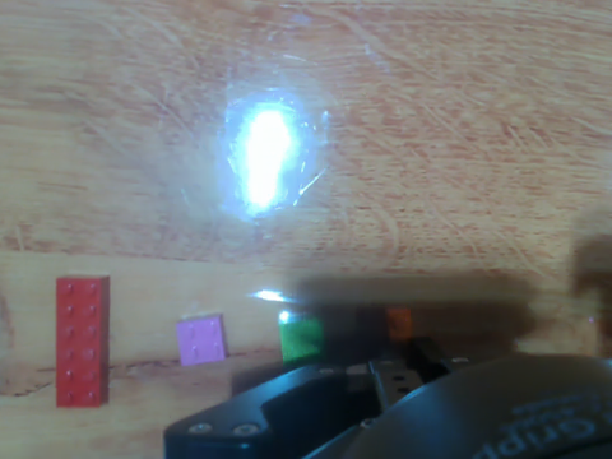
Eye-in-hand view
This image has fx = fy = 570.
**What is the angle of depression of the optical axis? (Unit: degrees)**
87

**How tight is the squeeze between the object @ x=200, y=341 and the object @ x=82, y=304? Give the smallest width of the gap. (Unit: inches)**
1.0

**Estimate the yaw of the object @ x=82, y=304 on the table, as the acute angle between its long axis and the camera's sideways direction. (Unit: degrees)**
89

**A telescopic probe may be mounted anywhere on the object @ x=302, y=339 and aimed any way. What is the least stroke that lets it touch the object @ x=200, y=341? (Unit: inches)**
0.8

